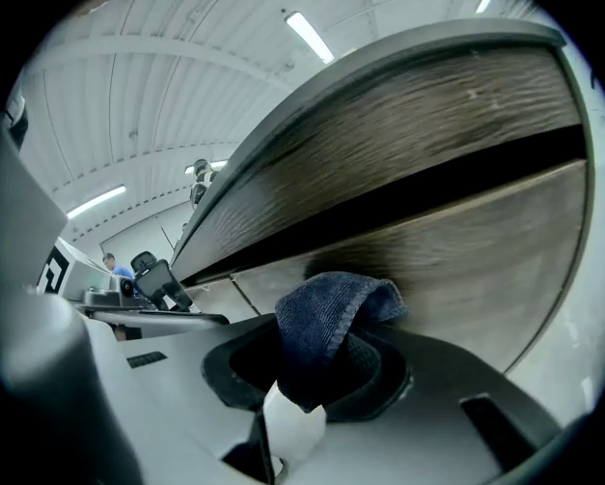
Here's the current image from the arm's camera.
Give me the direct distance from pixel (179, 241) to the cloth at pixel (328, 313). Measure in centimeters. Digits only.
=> 26.9
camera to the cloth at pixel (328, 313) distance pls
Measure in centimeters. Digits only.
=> 7.0
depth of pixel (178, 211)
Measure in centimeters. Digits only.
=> 346.4
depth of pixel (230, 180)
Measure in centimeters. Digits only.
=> 10.0
